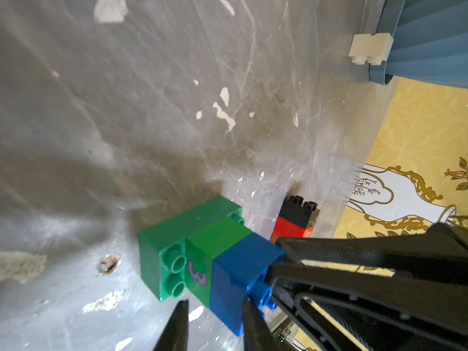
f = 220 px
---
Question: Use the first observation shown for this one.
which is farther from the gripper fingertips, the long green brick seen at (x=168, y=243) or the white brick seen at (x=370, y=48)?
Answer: white brick

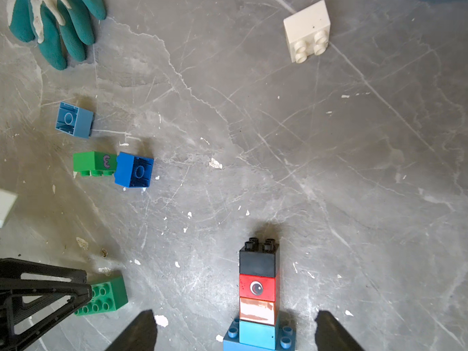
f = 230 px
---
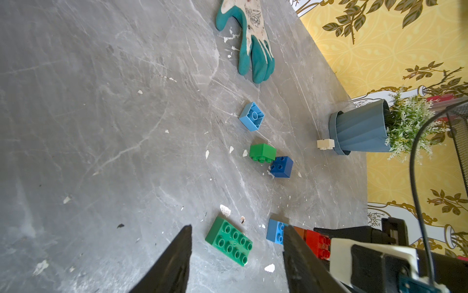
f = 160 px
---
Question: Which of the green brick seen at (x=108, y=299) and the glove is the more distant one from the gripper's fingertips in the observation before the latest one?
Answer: glove

